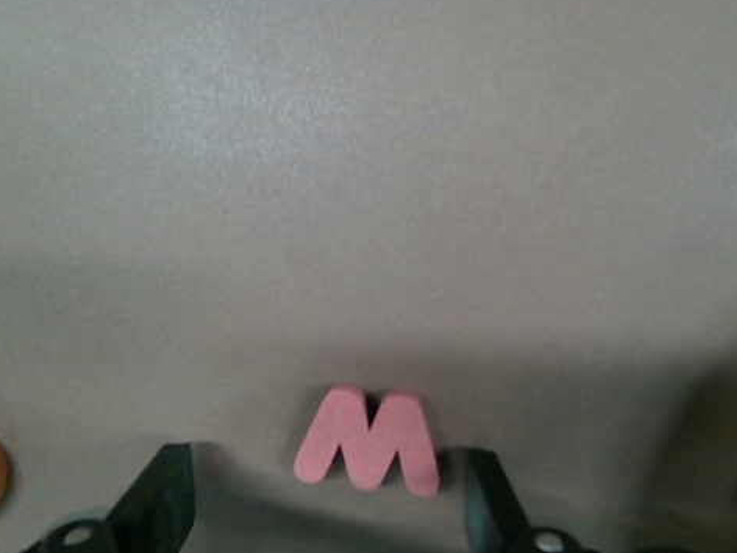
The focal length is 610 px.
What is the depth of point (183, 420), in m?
0.158
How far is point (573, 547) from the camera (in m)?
0.109
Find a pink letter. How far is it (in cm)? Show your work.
Position in the image: (397, 431)
Edge pixels: (308, 432), (431, 445)
Apparent size = √((431 − 308)² + (445 − 432)²) = 124 px
Physical size ≈ 3.1 cm
Distance from the camera = focal length × physical size / apparent size = 610 × 3.1 / 124 = 15.2 cm
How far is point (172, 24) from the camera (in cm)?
15.8
